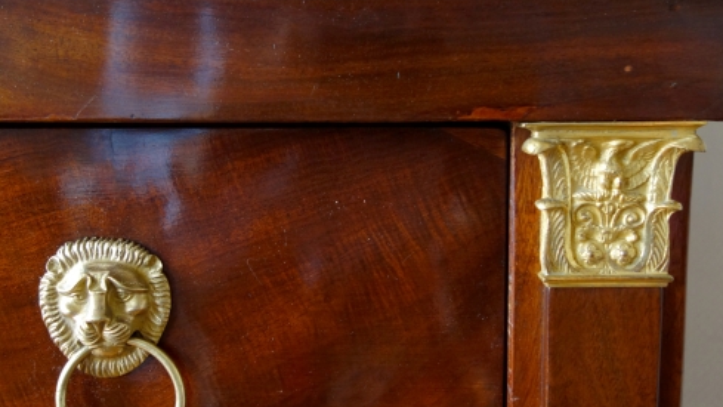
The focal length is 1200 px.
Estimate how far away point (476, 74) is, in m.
0.428
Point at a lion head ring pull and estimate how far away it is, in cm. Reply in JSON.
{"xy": [108, 321], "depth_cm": 44.1}
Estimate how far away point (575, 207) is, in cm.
44.0
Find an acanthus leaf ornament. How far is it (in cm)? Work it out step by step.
Pixel: (608, 200)
Edge pixels: (584, 286), (627, 123)
Apparent size = √((627 - 584)² + (286 - 123)²) = 169 px
Real size ≈ 6.2 cm
Depth = focal length · real size / apparent size = 1200 · 6.2 / 169 = 44.0 cm
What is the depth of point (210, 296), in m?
0.455
